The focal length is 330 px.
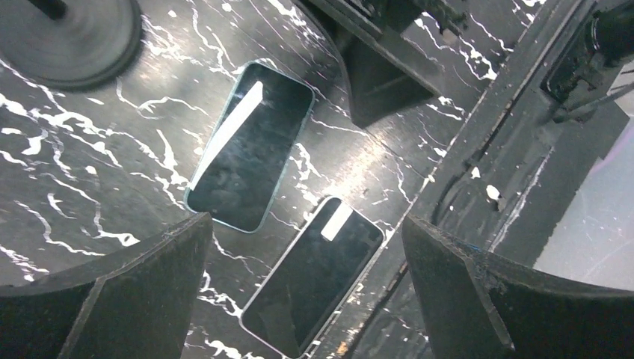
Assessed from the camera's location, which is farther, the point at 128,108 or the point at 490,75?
the point at 490,75

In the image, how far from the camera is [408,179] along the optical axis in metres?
0.327

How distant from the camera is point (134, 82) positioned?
0.283m

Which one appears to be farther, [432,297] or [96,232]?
[96,232]

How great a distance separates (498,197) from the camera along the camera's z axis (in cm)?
34.8

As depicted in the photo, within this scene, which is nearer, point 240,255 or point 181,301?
point 181,301

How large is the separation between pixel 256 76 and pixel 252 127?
1.87 inches

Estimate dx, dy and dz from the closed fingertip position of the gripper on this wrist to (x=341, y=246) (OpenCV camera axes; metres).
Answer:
(0.032, 0.044, 0.164)

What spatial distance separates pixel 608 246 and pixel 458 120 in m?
0.234

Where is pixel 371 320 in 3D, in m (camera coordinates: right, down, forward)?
(0.061, 0.137, 0.323)

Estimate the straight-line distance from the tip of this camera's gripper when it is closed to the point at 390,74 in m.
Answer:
0.105

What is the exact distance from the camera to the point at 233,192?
0.288 m

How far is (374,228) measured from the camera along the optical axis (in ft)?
1.047

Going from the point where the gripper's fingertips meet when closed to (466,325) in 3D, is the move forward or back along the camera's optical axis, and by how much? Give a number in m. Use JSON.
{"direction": "back", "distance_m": 0.060}

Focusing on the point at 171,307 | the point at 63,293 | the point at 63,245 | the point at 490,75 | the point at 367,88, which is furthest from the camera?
the point at 490,75

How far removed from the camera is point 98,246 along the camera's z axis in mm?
275

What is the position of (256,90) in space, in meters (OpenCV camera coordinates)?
(-0.050, -0.084, 0.293)

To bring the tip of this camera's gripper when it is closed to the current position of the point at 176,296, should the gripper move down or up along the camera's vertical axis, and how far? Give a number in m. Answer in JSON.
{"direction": "down", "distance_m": 0.021}

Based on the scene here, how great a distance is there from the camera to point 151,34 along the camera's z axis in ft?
0.940

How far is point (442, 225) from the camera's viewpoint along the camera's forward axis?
337 mm

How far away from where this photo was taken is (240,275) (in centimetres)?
29.6

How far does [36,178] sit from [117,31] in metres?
0.141

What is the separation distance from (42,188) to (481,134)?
421mm

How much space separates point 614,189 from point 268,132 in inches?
15.91

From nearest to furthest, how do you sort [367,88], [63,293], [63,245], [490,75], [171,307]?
[63,293] < [171,307] < [367,88] < [63,245] < [490,75]

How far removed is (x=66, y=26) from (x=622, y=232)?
598mm

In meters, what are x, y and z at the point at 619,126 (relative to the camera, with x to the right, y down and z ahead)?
(0.361, -0.066, 0.375)
